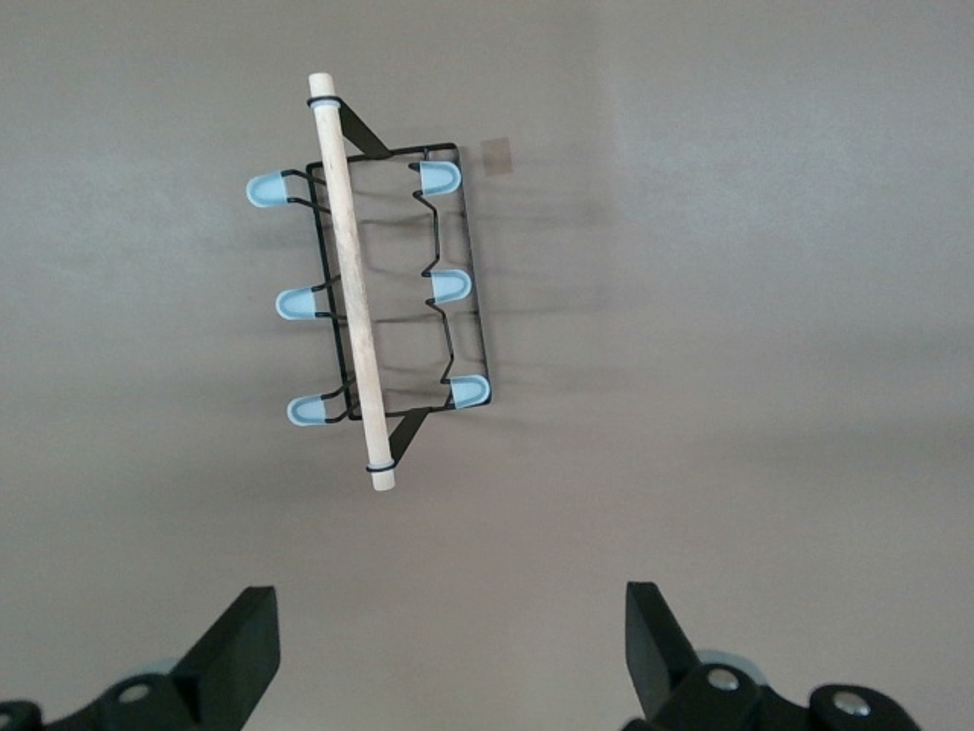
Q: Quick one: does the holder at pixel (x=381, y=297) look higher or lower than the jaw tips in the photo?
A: higher
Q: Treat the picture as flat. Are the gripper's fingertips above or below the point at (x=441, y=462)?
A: below
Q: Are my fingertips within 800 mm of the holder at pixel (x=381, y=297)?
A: yes
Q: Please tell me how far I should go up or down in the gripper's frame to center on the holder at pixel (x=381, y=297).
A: 96 mm up
